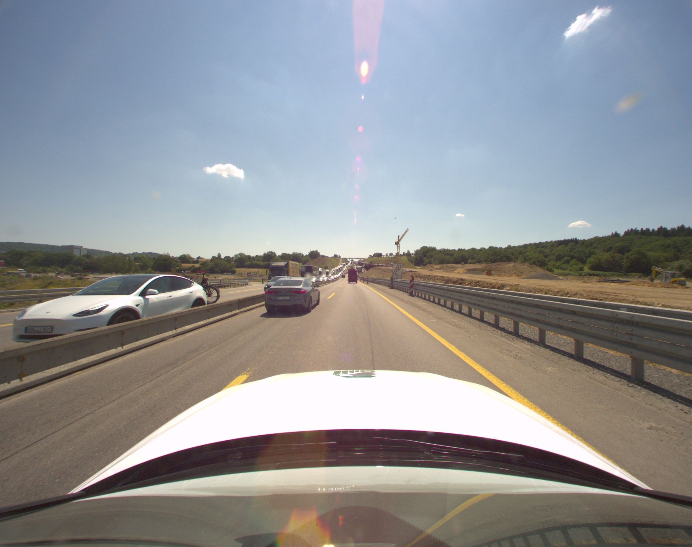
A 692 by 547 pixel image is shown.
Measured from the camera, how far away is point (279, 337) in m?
6.32

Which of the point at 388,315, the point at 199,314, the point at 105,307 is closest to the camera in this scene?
the point at 105,307

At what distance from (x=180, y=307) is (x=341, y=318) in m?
5.09

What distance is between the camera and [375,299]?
15.7 meters

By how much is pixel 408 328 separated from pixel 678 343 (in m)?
4.76

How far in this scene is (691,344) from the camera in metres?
3.10

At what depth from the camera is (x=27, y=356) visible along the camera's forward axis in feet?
11.5

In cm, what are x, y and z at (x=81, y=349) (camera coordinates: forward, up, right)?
(425, -125, -443)

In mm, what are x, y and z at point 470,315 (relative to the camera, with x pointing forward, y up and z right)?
(9763, -1616, 4489)

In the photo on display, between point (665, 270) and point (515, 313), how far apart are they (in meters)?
51.4

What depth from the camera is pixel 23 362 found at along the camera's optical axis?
3.50 m

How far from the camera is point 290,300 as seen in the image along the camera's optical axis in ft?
29.6

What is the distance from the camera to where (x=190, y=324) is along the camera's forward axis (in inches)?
281

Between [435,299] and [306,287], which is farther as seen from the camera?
[435,299]

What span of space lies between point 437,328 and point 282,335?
4233mm

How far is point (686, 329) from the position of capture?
3.21 metres

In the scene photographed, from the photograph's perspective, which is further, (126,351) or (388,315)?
(388,315)

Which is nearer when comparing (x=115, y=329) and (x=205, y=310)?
(x=115, y=329)

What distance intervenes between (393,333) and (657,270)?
55393mm

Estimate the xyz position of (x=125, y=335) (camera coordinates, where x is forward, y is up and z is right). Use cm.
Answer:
(511, -123, -444)

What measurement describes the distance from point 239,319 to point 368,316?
15.0 feet

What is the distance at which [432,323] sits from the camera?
8.07 metres

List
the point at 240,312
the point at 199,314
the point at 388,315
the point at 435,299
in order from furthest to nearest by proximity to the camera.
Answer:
the point at 435,299
the point at 240,312
the point at 388,315
the point at 199,314
